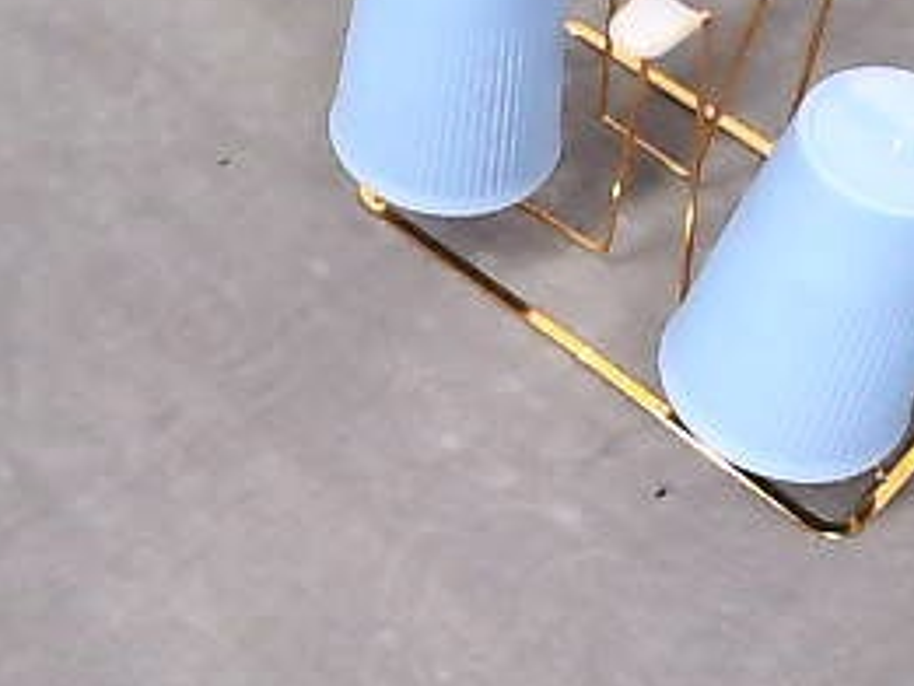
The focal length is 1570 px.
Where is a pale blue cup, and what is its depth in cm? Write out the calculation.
Location: (449, 75)
Endpoints: (351, 7), (561, 20)
Size in the image = √((561 − 351)² + (20 − 7)²) = 210 px
Real size ≈ 6.5 cm
Depth = focal length × real size / size in the image = 1570 × 6.5 / 210 = 48.6 cm
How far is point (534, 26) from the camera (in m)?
0.482
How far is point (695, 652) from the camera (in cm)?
50.4
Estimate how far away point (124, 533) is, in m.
0.520
